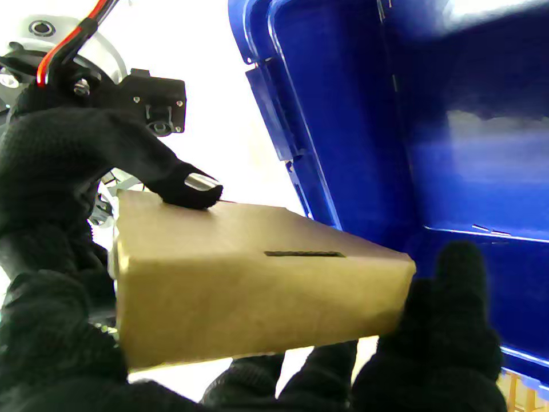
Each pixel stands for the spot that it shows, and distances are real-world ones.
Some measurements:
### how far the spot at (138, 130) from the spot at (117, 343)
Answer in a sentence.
The distance separating the spot at (138, 130) and the spot at (117, 343) is roughly 11.4 centimeters.

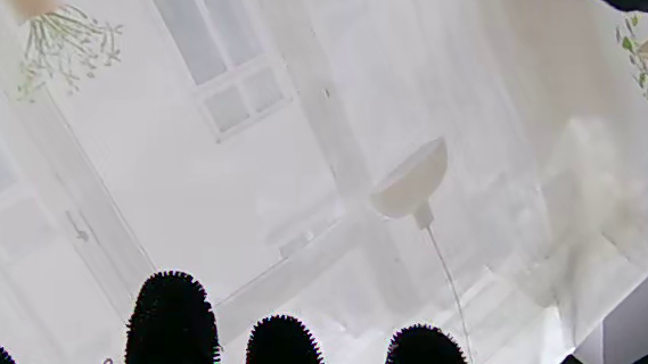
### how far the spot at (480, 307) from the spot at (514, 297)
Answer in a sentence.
The distance separating the spot at (480, 307) and the spot at (514, 297) is roughly 7.7 centimeters.

